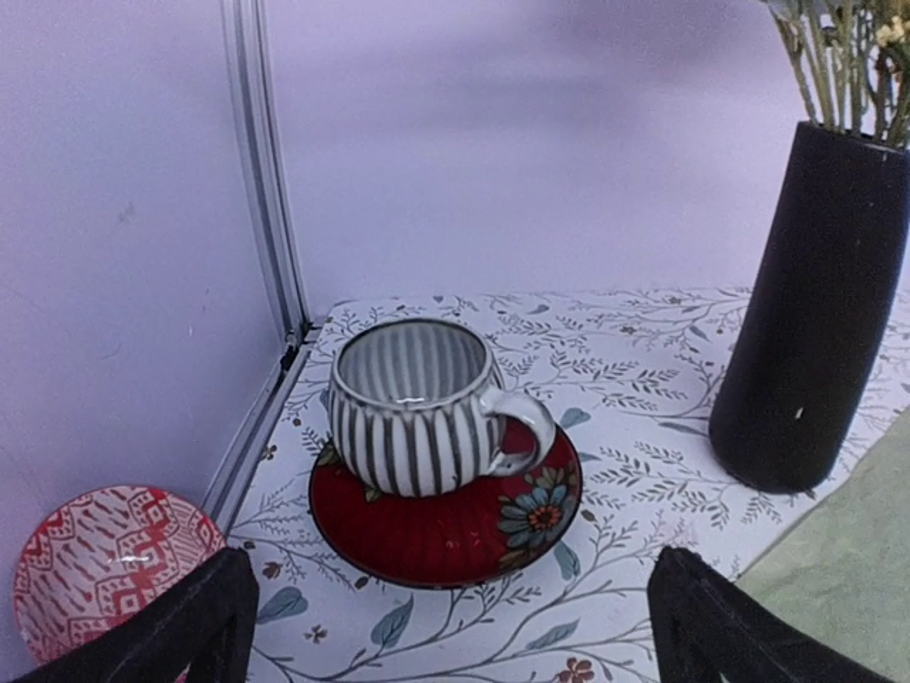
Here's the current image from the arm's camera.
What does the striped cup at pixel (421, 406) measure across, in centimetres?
Maybe 9.1 centimetres.
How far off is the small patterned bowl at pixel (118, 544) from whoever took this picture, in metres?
The small patterned bowl at pixel (118, 544) sits about 0.208 metres away.
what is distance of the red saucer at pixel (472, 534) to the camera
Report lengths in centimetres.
Somewhere near 24.5 centimetres.
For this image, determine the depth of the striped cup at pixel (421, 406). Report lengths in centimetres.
I'd estimate 22.5 centimetres.
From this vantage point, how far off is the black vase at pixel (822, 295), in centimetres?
Estimated at 19.1 centimetres.
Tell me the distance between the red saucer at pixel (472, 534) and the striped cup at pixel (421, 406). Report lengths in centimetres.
Around 8.0 centimetres.
